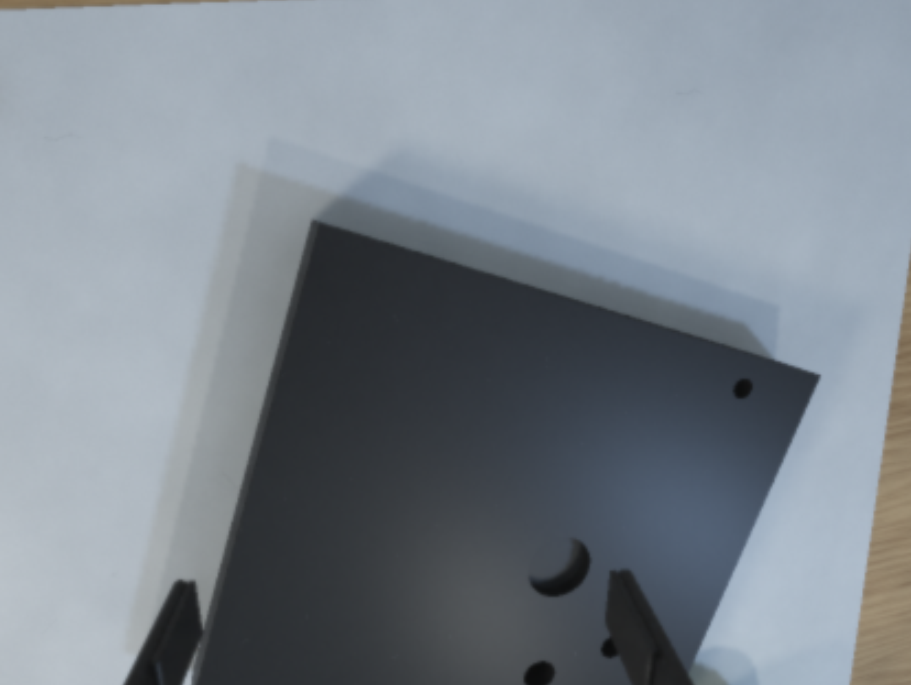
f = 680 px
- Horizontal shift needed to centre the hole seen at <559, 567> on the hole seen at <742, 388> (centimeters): 10.2
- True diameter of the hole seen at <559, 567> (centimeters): 2.7
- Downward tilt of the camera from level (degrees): 69
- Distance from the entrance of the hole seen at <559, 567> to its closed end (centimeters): 0.6
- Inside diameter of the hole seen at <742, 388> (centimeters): 0.9
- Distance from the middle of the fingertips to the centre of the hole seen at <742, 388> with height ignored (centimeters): 16.2
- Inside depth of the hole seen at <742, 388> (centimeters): 0.6
